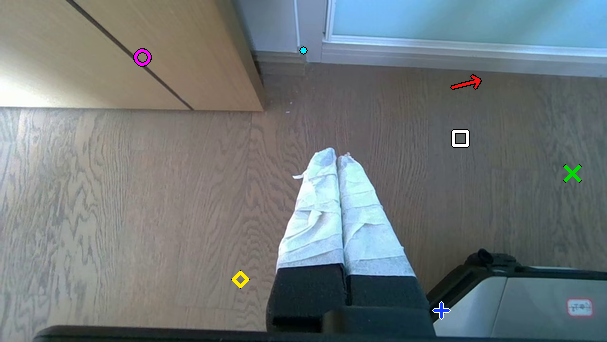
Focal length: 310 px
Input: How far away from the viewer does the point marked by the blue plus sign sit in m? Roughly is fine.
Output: 0.41
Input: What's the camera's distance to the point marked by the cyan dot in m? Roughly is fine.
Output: 0.64
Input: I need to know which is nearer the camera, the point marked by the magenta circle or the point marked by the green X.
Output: point marked by the magenta circle
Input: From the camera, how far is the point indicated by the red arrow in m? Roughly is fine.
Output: 0.70
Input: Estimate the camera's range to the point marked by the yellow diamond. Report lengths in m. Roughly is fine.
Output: 0.64
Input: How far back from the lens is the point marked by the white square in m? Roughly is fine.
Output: 0.69
